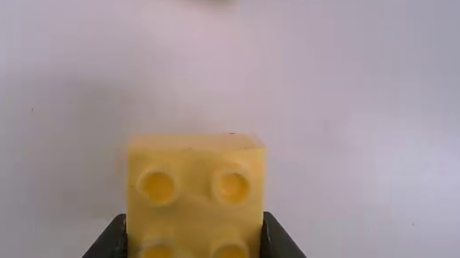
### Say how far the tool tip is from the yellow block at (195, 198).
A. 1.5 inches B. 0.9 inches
B

